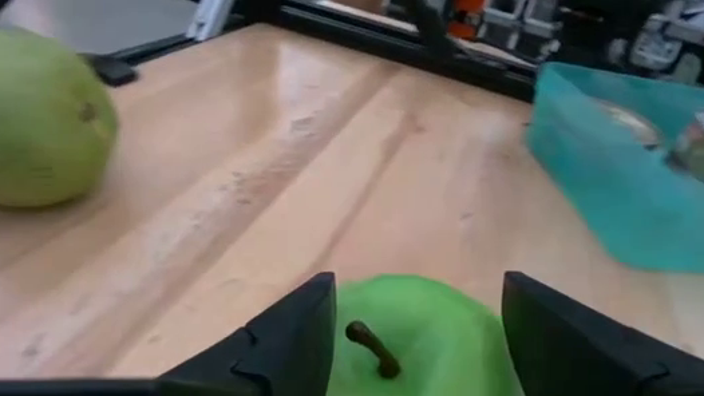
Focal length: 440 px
<question>Tell me the distance from the camera to the spot at pixel (153, 254).
(A) 20.7 cm
(B) 60.8 cm
(C) 35.4 cm
(D) 104.3 cm</question>
<answer>A</answer>
<question>Tell me the distance from the camera to the spot at pixel (300, 182).
(A) 13.1 cm
(B) 27.5 cm</question>
<answer>B</answer>
<question>Tell me the distance from the camera to the spot at pixel (228, 198).
(A) 86.9 cm
(B) 25.1 cm
(C) 161.9 cm
(D) 46.7 cm</question>
<answer>B</answer>
<question>Tell me the distance from the camera to the spot at pixel (697, 59).
(A) 1083.2 cm
(B) 328.6 cm
(C) 181.0 cm
(D) 596.6 cm</question>
<answer>C</answer>
<question>Tell me the distance from the camera to the spot at pixel (447, 138).
(A) 36.3 cm
(B) 62.2 cm</question>
<answer>A</answer>
<question>Tell me the distance from the camera to the spot at pixel (260, 35).
(A) 29.4 cm
(B) 17.4 cm
(C) 49.4 cm
(D) 10.4 cm</question>
<answer>C</answer>
<question>what depth is the spot at pixel (388, 206) at
(A) 26.9 cm
(B) 58.5 cm</question>
<answer>A</answer>
<question>For the log: distance between the spot at pixel (228, 198) and the spot at pixel (153, 254)?
(A) 5.6 cm
(B) 3.1 cm</question>
<answer>A</answer>
